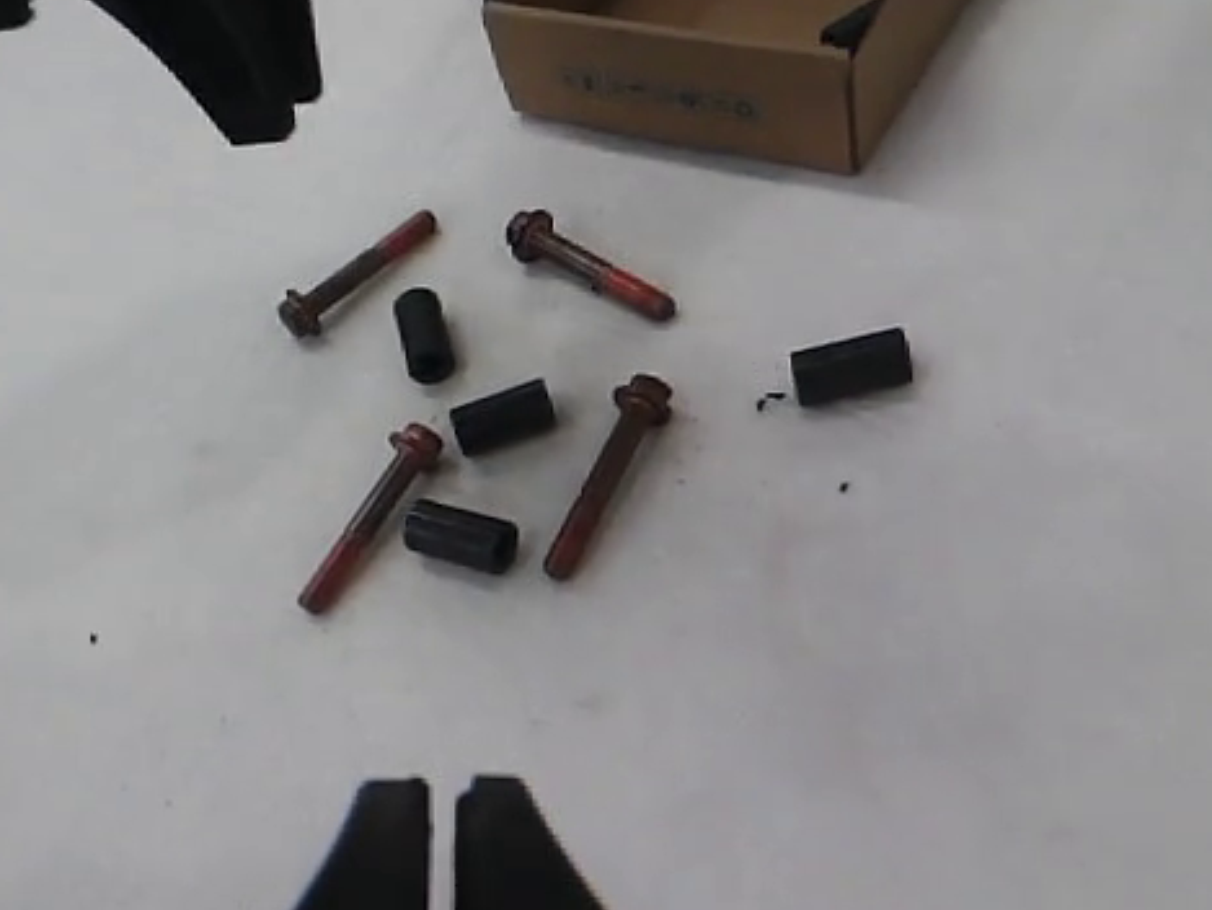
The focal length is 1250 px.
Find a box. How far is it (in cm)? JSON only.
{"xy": [779, 60], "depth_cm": 43.0}
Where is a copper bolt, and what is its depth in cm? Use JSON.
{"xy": [533, 241], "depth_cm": 47.1}
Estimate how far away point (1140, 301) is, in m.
0.388
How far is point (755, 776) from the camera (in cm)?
34.6
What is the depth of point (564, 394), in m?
0.441
